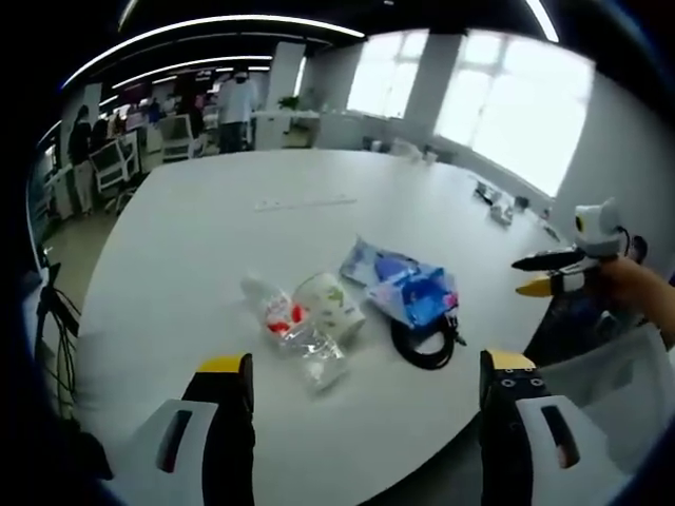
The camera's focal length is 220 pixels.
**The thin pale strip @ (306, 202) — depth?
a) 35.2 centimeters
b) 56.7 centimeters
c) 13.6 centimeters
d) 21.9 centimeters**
b

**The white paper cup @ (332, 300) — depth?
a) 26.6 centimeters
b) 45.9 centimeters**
a

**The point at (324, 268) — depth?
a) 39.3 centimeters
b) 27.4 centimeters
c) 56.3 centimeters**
a

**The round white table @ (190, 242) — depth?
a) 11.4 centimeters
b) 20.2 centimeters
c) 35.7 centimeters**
c

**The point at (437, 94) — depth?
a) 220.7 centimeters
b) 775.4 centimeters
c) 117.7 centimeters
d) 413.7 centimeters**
a

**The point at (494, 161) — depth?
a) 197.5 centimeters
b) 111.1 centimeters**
a

